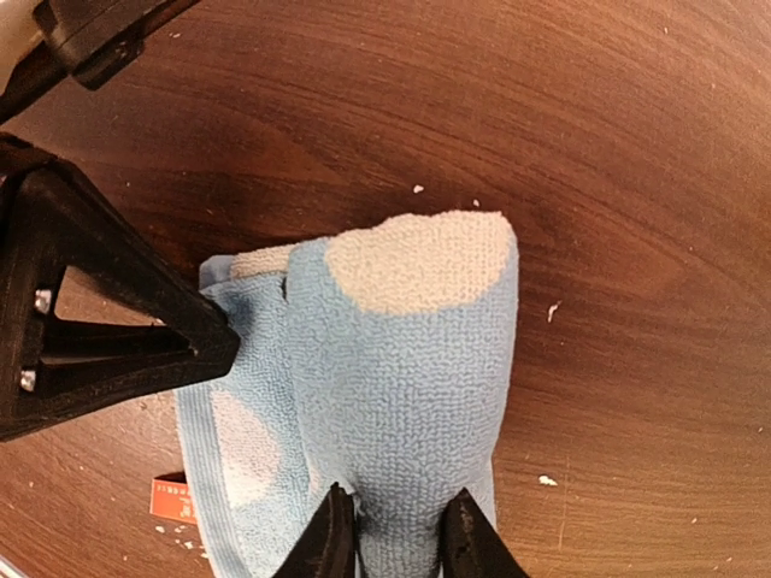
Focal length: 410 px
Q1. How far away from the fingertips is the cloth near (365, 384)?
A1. 3.5 cm

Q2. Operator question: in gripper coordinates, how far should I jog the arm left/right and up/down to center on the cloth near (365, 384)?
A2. 0.7 cm left; 3.3 cm up

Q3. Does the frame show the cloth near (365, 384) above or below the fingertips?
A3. above

